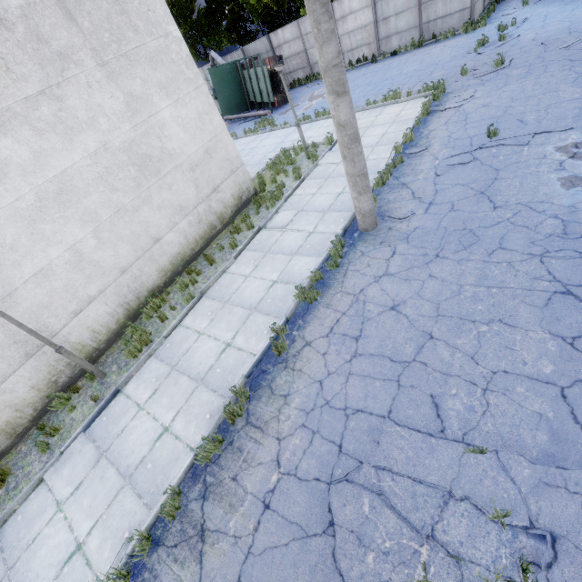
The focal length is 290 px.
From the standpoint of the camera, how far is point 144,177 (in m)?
8.20

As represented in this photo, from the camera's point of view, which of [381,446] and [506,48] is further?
[506,48]

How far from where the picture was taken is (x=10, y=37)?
579cm

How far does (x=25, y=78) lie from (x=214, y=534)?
9221mm

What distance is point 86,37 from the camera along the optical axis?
672 centimetres

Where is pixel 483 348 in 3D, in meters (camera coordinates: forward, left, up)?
(4.49, -2.97, -0.89)

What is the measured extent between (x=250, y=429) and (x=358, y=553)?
228 centimetres

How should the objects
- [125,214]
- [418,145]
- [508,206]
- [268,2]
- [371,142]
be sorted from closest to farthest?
[508,206] → [125,214] → [418,145] → [371,142] → [268,2]

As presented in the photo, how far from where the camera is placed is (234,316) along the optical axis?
23.4 feet

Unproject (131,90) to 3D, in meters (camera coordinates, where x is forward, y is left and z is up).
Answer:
(7.60, 4.17, 5.24)

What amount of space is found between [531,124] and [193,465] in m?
11.6

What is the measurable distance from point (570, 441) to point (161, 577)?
554 cm

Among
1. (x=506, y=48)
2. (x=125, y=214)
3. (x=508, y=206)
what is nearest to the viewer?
(x=508, y=206)

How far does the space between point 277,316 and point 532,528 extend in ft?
16.2

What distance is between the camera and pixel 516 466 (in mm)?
3402

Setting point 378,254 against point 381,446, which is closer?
point 381,446

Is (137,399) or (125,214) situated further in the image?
(125,214)

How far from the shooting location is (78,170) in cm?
700

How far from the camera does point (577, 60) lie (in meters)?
9.55

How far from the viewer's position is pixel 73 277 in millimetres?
7254

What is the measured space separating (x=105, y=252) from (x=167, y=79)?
5.21 metres

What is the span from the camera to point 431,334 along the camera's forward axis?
496cm

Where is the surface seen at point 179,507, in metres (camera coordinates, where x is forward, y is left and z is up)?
(4.50, 1.72, -3.35)
